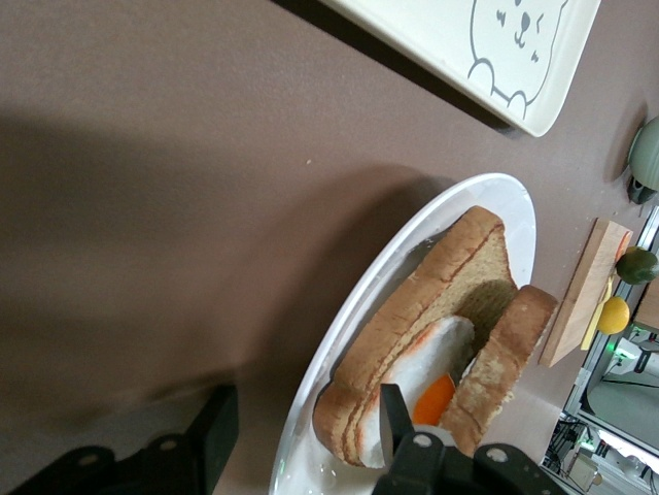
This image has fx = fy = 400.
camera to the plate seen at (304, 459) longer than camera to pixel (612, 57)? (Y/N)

N

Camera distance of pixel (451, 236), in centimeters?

18.5 centimeters

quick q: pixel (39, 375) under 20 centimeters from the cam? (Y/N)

Y

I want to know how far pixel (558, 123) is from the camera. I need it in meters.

0.321 meters

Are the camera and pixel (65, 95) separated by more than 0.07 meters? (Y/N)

Y

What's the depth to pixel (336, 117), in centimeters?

14.5 centimeters

